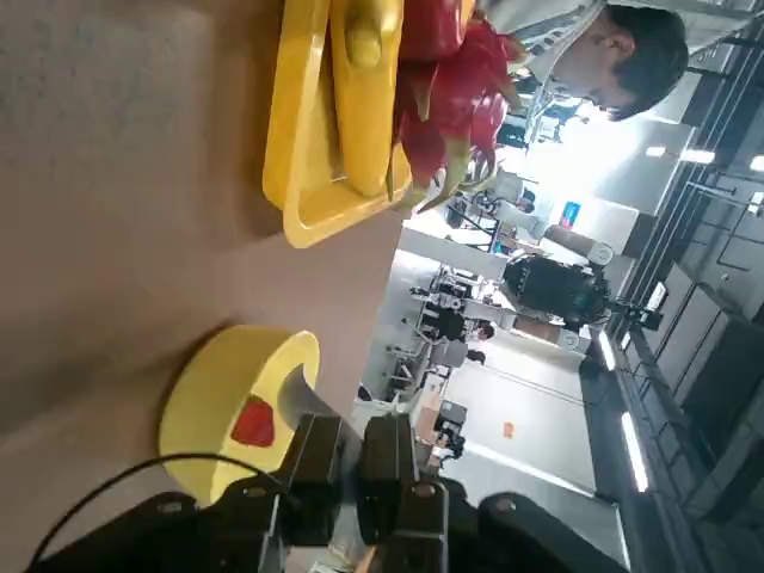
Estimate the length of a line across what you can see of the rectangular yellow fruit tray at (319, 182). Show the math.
Actual size ≈ 12.4 cm
Edge pixels: (280, 41), (338, 231)
Size in pixels = √((338 − 280)² + (231 − 41)²) = 199 px
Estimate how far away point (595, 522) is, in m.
5.370
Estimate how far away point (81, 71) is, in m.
0.147
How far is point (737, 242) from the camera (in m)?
5.459
